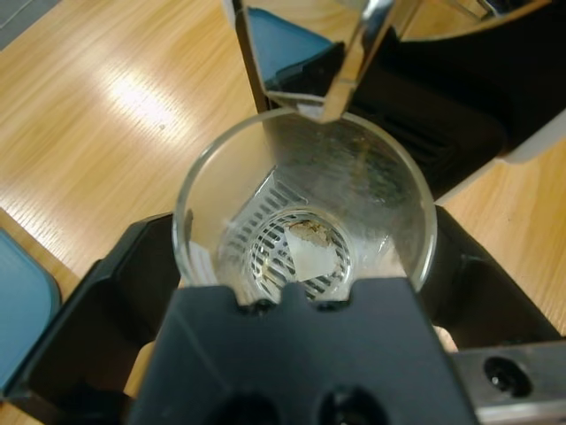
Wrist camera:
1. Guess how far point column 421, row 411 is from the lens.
38 millimetres
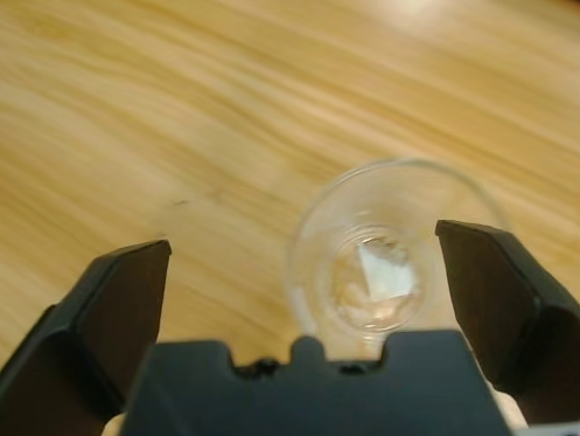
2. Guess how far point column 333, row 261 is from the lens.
196 millimetres
